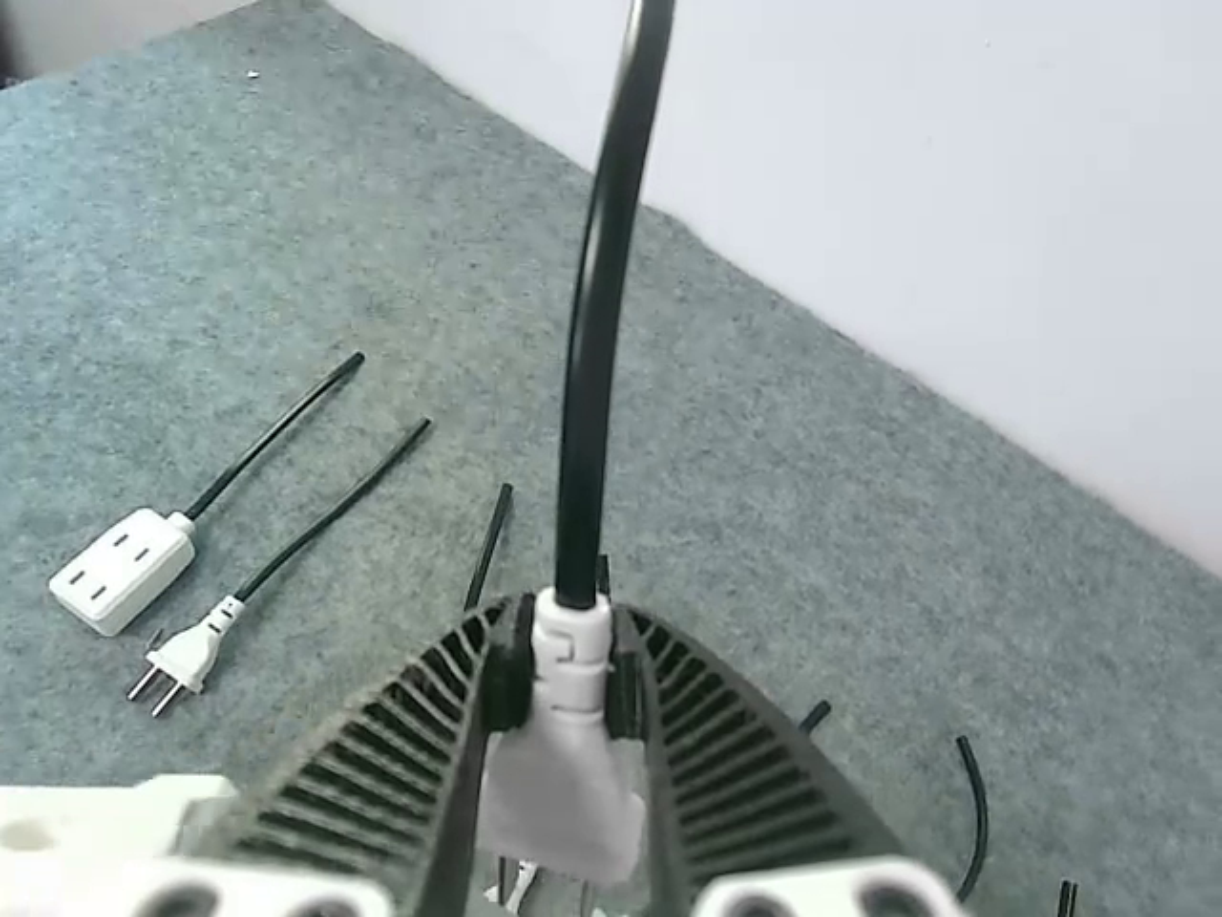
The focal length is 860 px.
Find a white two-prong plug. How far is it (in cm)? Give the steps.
Pixel: (184, 660)
Edges: (166, 642), (211, 666)
Size in the image = sqrt((211 - 166)**2 + (666 - 642)**2) = 51 px
Physical size ~ 2.2 cm
Depth = focal length * physical size / size in the image = 860 * 2.2 / 51 = 37.1 cm
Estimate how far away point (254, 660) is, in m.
0.364
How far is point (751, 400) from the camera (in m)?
0.494
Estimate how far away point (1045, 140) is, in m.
0.411
